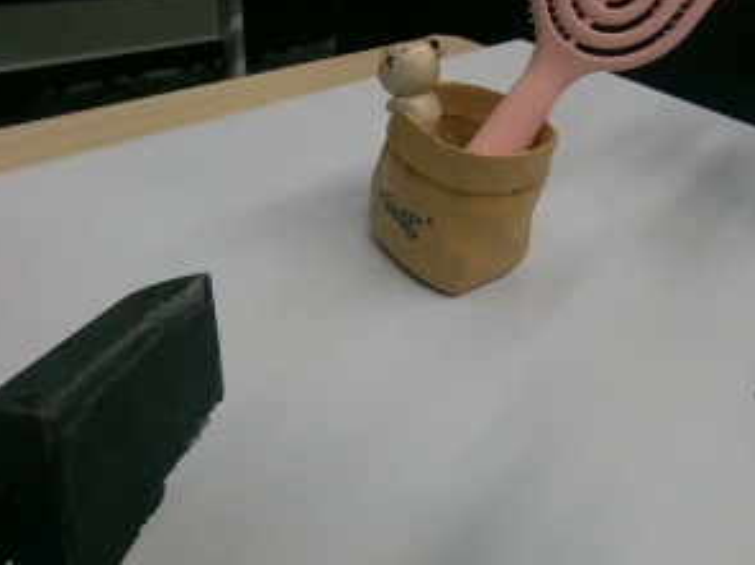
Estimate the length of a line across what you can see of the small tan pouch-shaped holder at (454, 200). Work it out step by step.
True size: about 10.2 cm
Edge pixels: (430, 285), (483, 90)
Size in the image = sqrt((483 - 430)^2 + (285 - 90)^2) = 202 px
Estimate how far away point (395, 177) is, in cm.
25.6
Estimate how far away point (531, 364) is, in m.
0.244
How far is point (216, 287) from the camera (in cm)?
25.1
